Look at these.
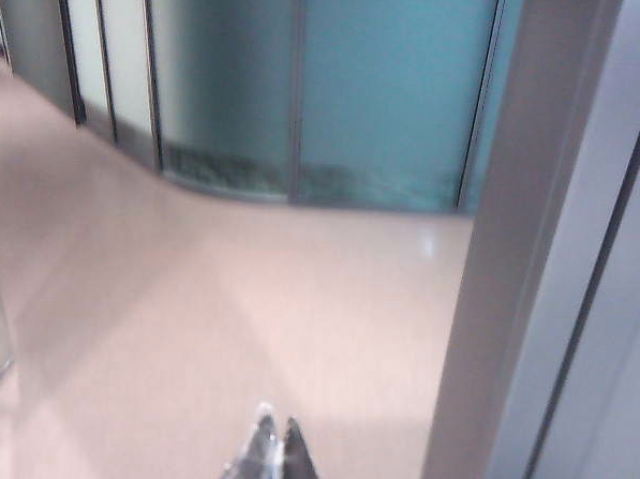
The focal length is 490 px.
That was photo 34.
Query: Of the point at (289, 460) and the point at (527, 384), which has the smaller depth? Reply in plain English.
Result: The point at (289, 460), by the look of it.
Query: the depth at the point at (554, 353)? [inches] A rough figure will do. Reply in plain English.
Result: The depth is 10 inches.
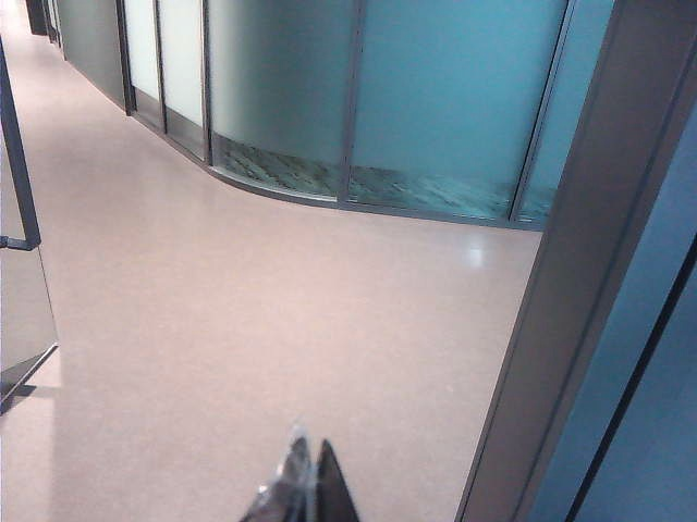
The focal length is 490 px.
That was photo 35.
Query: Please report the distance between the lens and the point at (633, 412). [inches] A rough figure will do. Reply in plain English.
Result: Estimated at 10 inches.
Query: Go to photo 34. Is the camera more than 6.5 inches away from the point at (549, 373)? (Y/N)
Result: Y
